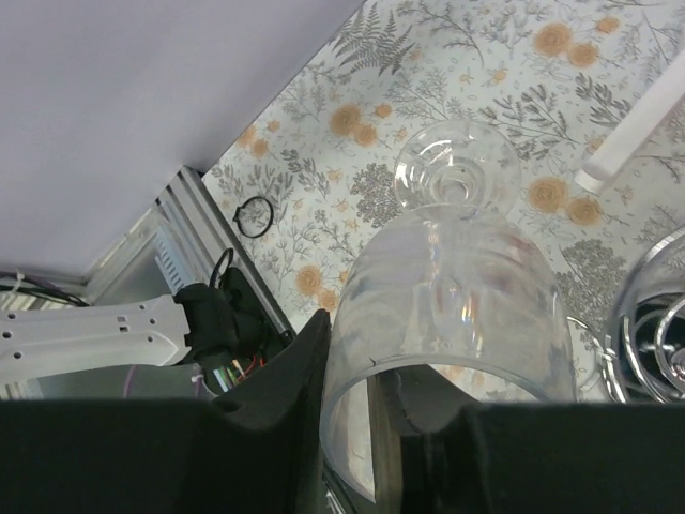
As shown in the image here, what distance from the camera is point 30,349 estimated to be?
375mm

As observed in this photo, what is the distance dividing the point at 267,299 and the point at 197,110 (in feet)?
0.989

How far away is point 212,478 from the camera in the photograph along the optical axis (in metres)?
0.035

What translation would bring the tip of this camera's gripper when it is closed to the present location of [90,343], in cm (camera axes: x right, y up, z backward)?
(-22.5, -5.6, -26.2)

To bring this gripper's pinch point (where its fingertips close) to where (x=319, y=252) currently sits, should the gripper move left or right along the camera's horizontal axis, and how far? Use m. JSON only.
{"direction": "left", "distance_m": 0.032}

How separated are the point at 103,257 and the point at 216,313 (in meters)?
0.401

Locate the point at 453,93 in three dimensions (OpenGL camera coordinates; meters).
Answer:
(0.135, 0.199, -0.562)

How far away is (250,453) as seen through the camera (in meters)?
0.045

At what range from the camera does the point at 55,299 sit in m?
0.779

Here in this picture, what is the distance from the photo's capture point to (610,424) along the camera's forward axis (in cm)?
3.2

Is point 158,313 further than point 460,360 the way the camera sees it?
Yes

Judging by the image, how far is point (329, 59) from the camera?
2.159ft

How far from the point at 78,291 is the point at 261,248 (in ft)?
1.275

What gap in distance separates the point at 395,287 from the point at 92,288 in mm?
819

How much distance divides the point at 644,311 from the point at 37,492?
19.75 inches

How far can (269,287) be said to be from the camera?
2.083ft

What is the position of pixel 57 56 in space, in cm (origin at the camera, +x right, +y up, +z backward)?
(-32.3, 22.8, -52.9)

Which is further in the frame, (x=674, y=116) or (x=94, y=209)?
(x=94, y=209)

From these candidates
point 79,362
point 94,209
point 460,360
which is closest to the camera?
point 460,360

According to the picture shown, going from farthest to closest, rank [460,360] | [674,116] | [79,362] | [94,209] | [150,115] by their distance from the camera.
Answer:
[94,209], [150,115], [674,116], [79,362], [460,360]

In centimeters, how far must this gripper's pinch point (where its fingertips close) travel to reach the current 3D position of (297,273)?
47.3

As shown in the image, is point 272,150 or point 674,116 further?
point 272,150

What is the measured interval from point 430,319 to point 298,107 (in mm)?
613

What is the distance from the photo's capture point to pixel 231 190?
696 mm

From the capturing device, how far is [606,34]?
0.494m

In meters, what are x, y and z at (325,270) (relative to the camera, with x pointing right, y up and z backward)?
(-0.021, -0.017, -0.599)

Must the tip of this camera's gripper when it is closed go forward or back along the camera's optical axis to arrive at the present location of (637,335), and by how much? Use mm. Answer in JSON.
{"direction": "forward", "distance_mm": 277}
